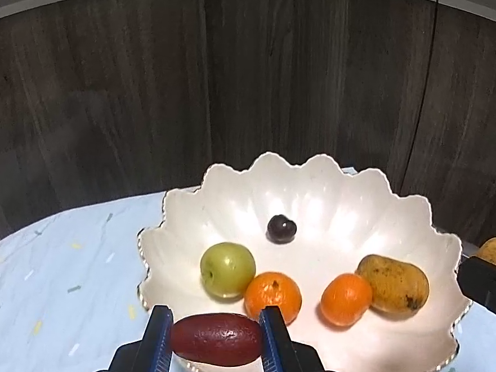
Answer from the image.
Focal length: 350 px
The bowl at 439,250 and the mango at 393,284 sit about 6.6 centimeters from each other.
The distance between the lens and the green fruit at 227,269 is 28.5 centimeters.
In reality, the green fruit at 227,269 is 4.7 centimeters wide.
Between the dark berry and the red fruit at 217,339, the one more in the foreground is the red fruit.
